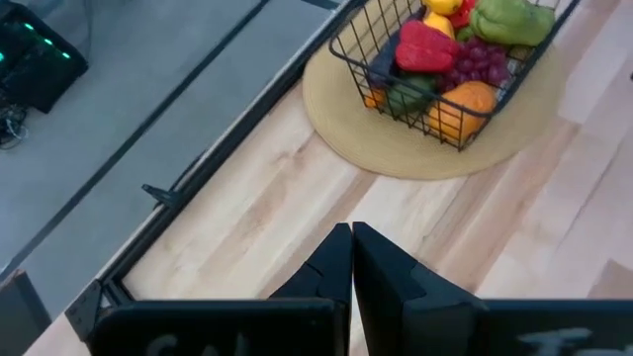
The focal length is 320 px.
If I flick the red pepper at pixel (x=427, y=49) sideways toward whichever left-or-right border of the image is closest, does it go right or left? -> right
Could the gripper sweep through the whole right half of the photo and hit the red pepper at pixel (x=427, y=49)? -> yes
